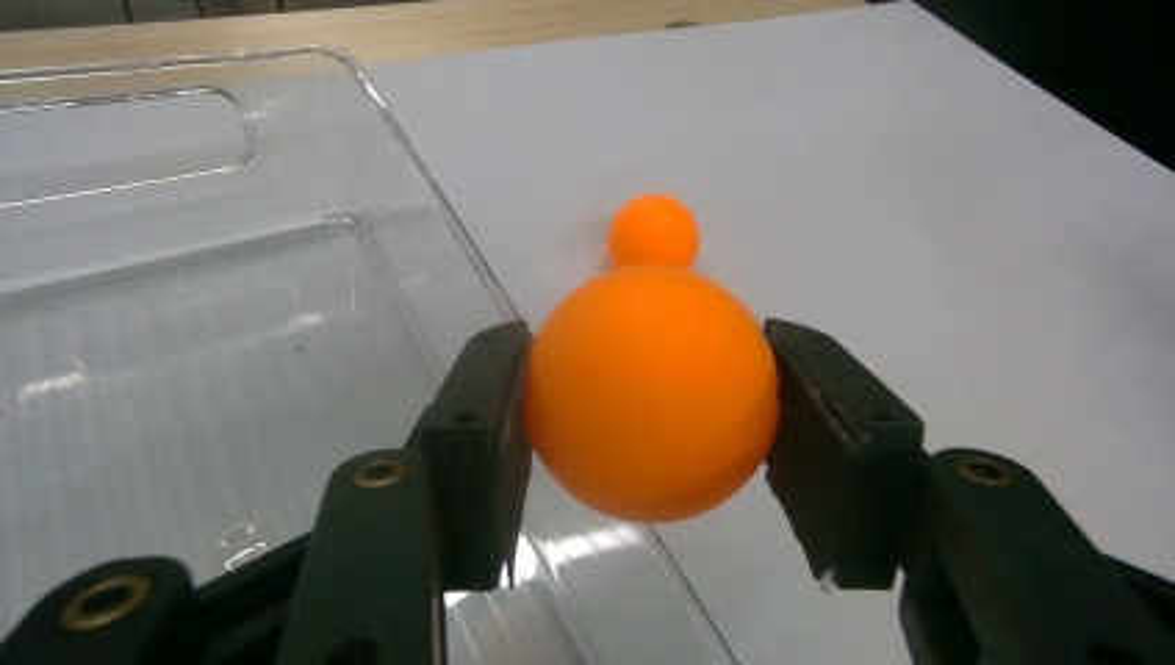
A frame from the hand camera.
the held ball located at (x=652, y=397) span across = 0.033 m
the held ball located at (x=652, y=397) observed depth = 0.072 m
